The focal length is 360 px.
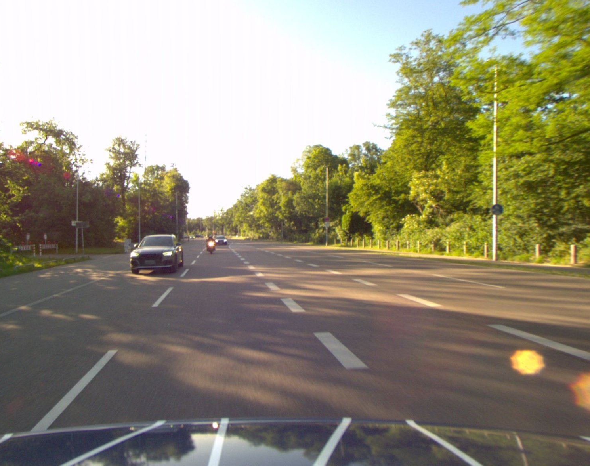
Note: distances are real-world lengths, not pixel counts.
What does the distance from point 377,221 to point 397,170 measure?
5.22m

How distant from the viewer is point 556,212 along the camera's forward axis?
78.2ft

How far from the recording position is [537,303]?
351 inches

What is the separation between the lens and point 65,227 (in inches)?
1272

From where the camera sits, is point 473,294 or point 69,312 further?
point 473,294

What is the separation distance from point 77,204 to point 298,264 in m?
28.0

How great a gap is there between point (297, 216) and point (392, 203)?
3794 cm

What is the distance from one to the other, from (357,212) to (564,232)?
24.5 m

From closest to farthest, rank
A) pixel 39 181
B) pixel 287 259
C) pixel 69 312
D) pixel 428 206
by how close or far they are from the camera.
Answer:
1. pixel 69 312
2. pixel 287 259
3. pixel 428 206
4. pixel 39 181

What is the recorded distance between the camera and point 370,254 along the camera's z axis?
936 inches

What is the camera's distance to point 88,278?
13.6m

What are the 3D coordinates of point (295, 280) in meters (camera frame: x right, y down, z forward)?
(-0.12, 1.62, 12.40)

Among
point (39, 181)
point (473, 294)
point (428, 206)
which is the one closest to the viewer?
point (473, 294)

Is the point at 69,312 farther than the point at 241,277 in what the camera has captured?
No

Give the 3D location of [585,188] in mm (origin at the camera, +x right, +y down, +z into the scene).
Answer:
(12855, -2018, 19532)

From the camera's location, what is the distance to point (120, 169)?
72832 millimetres

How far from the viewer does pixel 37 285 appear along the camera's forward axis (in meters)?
11.6

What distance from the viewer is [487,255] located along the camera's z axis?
72.8ft

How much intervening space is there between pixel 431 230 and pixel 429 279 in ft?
60.1

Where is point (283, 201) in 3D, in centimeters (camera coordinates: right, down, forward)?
(-304, -610, 7243)

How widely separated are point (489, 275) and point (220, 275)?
9369mm

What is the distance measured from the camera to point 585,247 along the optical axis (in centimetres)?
1836
